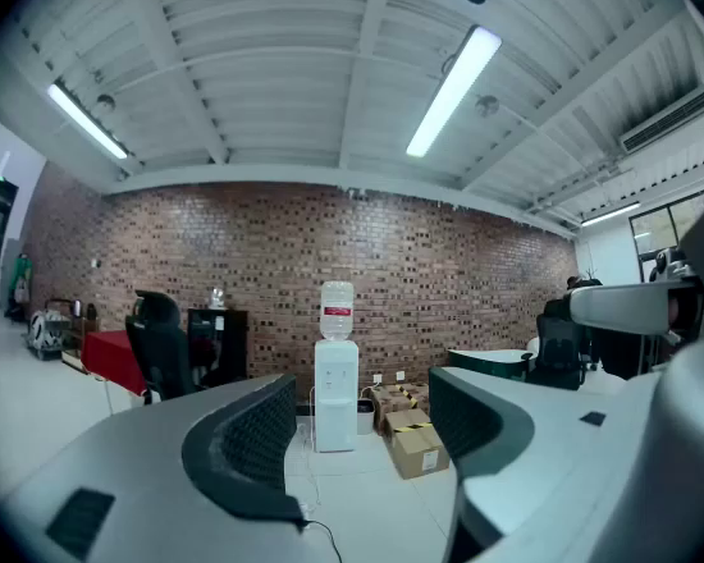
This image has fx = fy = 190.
Estimate how far the spot at column 462, row 317 lies from the spot at column 485, row 183 in the physical scene. Round it.
2.1 m.
How far is the spot at column 414, row 372 away from the spot at column 540, row 305? Round it.
2.6 m.
I want to know how far the spot at column 466, row 340 is from the camera. Round it.
2.1 m.
Is the spot at column 250, row 311 more in the foreground than the spot at column 534, row 183?
Yes.
Could you estimate how far the spot at column 485, row 183 is from the camera? Round it.
2.4 m.
The spot at column 414, row 372 is how far from the camera? Round it.
1.9 m.
For the log: distance between the spot at column 466, row 340 and the spot at column 534, row 183? Round it.
2.7 m.
